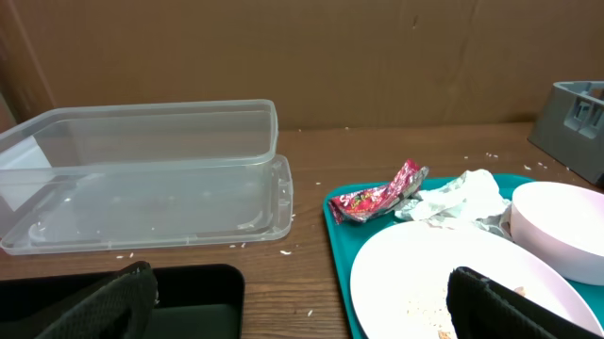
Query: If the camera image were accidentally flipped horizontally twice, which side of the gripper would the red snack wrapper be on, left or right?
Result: Right
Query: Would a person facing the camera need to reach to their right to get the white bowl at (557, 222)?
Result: No
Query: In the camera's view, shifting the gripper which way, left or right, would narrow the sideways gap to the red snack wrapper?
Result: Right
